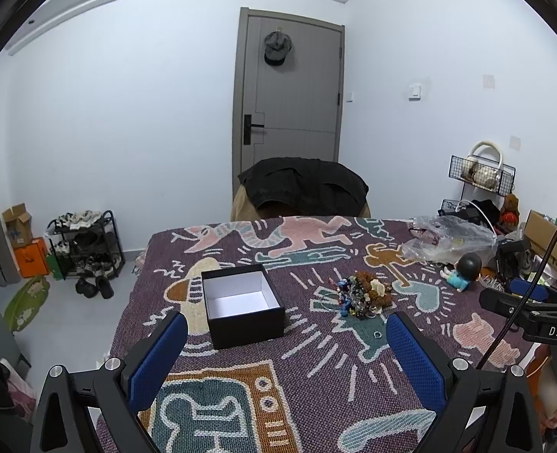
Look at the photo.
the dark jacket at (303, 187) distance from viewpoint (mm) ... 866
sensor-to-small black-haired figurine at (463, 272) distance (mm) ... 389
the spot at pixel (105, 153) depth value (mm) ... 1407
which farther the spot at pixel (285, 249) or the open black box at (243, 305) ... spot at pixel (285, 249)
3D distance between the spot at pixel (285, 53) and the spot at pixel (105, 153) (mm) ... 1522
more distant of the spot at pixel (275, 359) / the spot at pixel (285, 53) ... spot at pixel (285, 53)
